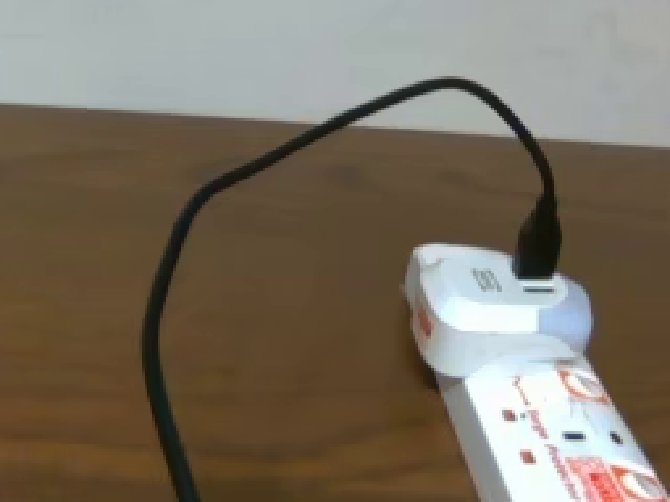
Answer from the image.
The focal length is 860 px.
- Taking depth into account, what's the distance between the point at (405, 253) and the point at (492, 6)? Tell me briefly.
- Just about 21.9 centimeters.
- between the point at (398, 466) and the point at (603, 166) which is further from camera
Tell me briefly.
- The point at (603, 166) is further.
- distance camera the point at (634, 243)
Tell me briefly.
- Somewhere near 53.6 centimeters.
